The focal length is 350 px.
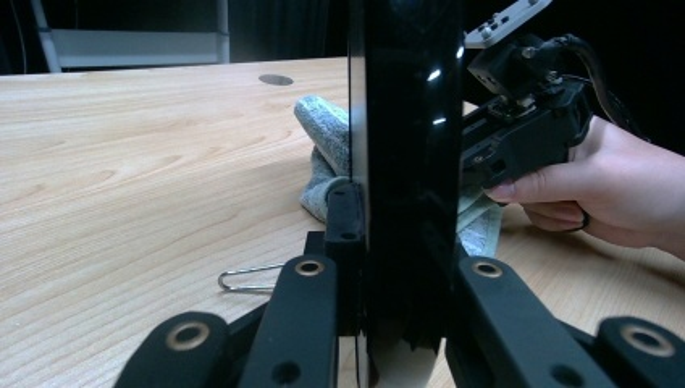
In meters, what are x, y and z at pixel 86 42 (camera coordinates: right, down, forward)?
(-1.038, -0.614, 1.407)

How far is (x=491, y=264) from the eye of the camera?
7.6 cm

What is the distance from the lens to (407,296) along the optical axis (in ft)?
0.22

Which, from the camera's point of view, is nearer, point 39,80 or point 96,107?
point 96,107

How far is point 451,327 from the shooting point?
0.08 metres

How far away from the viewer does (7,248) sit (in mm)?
190

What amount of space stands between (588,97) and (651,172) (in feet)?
0.19

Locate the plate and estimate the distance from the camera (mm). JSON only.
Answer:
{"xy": [404, 122], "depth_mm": 58}

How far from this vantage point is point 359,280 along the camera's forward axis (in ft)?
0.27

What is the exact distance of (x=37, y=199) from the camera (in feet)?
0.73

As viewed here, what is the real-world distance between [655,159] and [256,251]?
25.0cm

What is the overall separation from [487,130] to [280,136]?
0.20m

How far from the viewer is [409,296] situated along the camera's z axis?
2.62 inches

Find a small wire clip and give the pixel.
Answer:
(246, 280)

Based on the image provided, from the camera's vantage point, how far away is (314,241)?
97 mm

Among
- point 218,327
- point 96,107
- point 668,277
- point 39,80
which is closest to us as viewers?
point 218,327

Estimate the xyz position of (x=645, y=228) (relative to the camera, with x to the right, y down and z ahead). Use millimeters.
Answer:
(196, 22, 225)

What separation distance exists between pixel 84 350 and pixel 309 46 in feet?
6.74

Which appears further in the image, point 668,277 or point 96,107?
point 96,107
